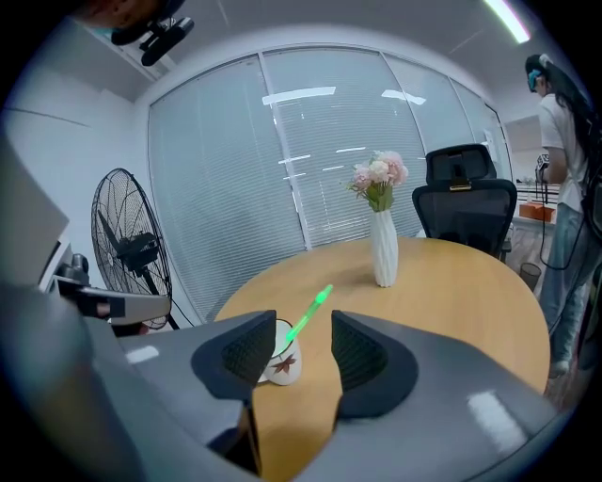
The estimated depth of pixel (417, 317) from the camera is 0.232 m.
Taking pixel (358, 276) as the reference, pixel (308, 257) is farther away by 0.314 m.
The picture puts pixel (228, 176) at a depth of 0.812 m.
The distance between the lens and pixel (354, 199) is 0.877 m.
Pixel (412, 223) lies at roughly 0.930 m from the camera.
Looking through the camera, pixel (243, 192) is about 0.839 m away.
